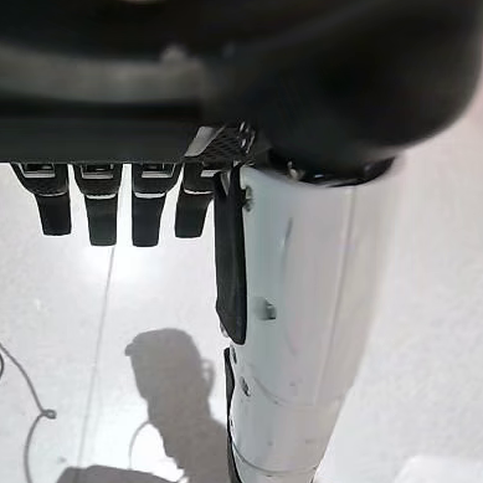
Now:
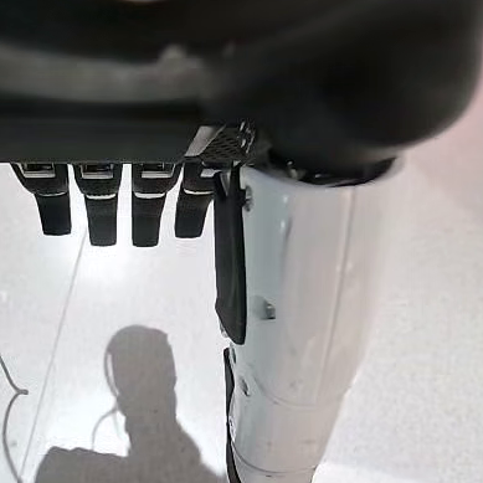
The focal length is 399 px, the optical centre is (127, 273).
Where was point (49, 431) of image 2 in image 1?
[98, 444]
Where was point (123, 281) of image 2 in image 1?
[162, 277]
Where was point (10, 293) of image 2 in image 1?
[44, 300]
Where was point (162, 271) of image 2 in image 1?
[202, 262]
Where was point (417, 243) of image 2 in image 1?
[482, 207]
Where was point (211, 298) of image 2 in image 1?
hidden
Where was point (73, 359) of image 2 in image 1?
[118, 364]
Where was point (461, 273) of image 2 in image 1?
out of view
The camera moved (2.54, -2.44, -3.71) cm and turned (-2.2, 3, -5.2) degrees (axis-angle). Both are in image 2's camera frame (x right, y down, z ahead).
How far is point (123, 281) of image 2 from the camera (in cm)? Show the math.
In image 1: (162, 277)
Lens distortion: small
Without the rotation = (162, 277) rotated by (2.2, -3, 5.2) degrees = (141, 264)
Disparity in x = 141 - 123 = 18 px
Pixels from centre = 141 - 127 = 14 px
Depth = (focal length * move right - pixels from centre * move ahead) / disparity = (399 * 2.54 - 14 * (-3.71)) / 18 = (1013.46 - (-51.94)) / 18 = 1065.4 / 18 = 59.2 cm
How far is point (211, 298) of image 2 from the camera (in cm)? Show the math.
In image 1: hidden, so can't triangulate
Depth by eye ~ 57.2 cm
